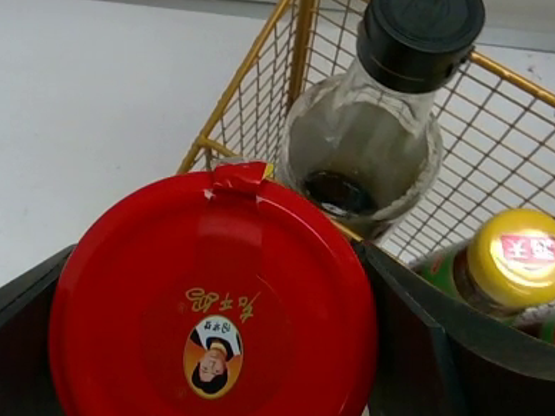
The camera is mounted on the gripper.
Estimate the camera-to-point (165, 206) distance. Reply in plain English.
0.110 m from the camera.
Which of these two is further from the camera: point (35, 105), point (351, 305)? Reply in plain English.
Probably point (35, 105).
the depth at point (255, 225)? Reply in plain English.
I'd estimate 0.112 m.
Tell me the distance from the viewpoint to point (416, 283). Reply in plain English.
Its depth is about 0.113 m.
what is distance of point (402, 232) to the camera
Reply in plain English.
Point (402, 232) sits about 0.432 m away.
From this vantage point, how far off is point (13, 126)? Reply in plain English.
Roughly 0.451 m from the viewpoint.
